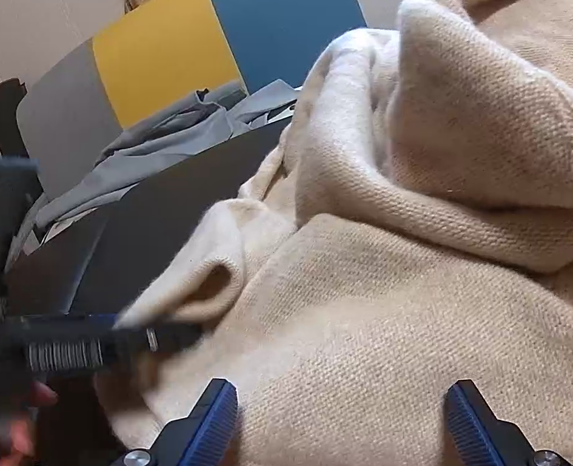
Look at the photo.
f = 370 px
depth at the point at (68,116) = 0.996 meters
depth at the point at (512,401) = 0.098 meters
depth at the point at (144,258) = 0.389 meters
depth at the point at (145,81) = 0.969 meters
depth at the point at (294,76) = 0.987 meters
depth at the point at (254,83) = 0.988 meters
